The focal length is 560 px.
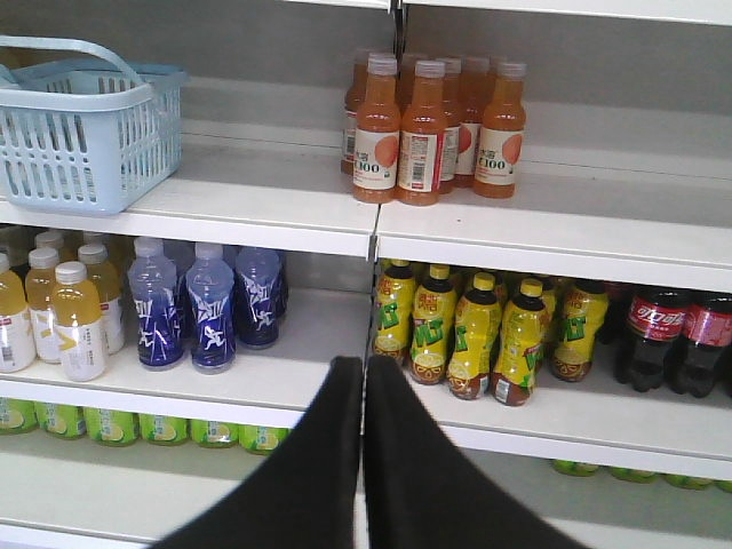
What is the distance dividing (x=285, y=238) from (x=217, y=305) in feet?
0.694

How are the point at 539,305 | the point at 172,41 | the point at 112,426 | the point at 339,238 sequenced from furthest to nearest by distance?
1. the point at 112,426
2. the point at 172,41
3. the point at 539,305
4. the point at 339,238

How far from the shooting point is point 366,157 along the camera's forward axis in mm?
790

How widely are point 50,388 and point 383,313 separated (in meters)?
0.518

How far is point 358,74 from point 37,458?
897 millimetres

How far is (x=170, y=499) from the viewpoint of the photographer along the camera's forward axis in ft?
3.246

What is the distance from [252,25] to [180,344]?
21.36 inches

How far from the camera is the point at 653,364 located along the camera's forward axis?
0.905m

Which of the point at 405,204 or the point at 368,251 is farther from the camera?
the point at 405,204

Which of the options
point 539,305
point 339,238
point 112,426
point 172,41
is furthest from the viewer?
point 112,426

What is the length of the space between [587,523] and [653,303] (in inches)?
16.23

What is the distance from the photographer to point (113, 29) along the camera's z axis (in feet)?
3.210

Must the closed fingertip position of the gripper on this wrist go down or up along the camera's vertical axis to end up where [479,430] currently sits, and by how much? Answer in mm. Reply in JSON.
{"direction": "down", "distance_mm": 224}

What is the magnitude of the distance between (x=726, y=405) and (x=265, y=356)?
0.753 meters

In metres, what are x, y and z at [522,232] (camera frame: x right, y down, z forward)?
(0.209, -0.032, 0.747)

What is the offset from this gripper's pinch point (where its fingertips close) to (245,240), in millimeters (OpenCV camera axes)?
(-153, -51, 613)

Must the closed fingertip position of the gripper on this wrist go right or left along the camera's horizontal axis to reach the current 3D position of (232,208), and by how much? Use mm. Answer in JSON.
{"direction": "left", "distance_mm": 176}

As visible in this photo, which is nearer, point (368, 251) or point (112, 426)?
point (368, 251)

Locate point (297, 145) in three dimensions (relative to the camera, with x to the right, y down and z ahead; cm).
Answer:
(-11.8, -20.1, 102.4)

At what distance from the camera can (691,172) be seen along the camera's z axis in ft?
3.201

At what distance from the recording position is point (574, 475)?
1.082 meters

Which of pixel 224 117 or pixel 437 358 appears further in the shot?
pixel 224 117

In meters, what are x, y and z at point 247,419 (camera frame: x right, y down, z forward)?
(-0.174, 0.245, 0.856)

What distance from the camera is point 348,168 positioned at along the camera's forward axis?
3.037ft

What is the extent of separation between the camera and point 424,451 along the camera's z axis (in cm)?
8.1

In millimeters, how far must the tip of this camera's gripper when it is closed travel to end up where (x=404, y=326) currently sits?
800

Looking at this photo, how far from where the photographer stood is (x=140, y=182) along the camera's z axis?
0.756 metres
